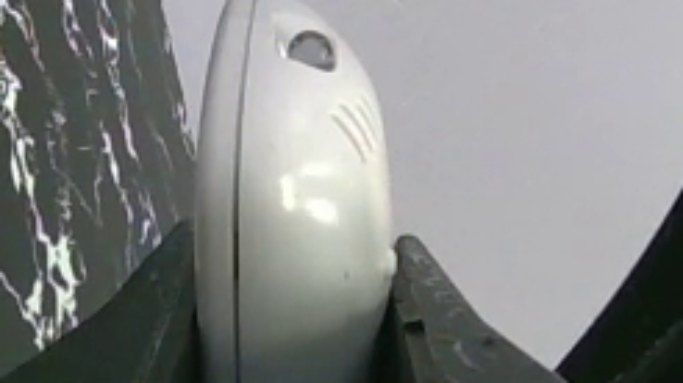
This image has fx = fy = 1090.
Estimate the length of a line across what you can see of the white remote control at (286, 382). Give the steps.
Physical size: about 1.8 cm
Edge pixels: (204, 382), (373, 382)
Size in the image = 373 - 204 = 169 px
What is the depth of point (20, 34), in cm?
49.2
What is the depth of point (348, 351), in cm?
11.0
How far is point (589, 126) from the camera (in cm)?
75.0
